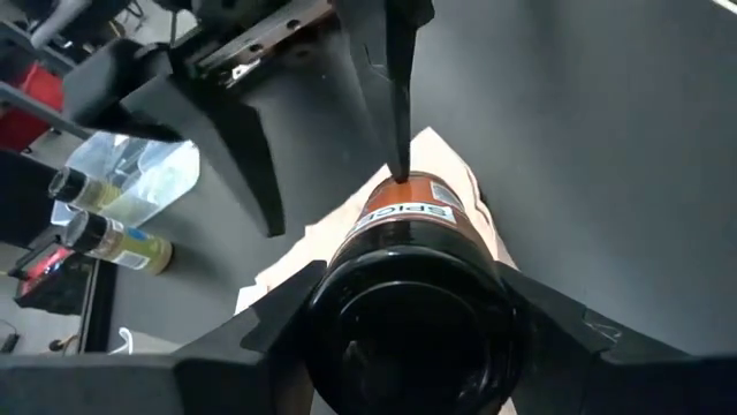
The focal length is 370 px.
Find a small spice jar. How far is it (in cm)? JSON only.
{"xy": [98, 236], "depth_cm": 40.2}
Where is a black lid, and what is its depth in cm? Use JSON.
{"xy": [67, 182], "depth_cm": 46.0}
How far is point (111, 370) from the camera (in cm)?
3.5
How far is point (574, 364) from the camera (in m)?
0.06
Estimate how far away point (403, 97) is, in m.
0.14
